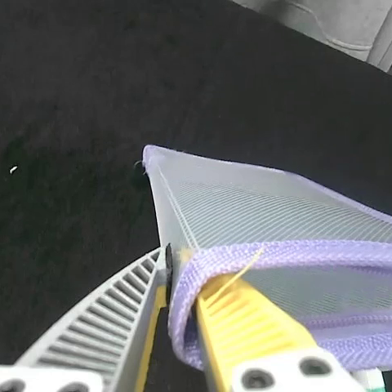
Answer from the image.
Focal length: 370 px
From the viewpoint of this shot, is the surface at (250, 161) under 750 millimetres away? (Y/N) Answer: Y
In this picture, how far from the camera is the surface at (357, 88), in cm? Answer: 34.7
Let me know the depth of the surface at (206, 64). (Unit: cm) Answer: 32.9
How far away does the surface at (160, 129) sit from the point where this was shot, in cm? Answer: 30.0
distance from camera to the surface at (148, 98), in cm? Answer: 30.8
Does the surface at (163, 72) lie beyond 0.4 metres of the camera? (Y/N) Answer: N
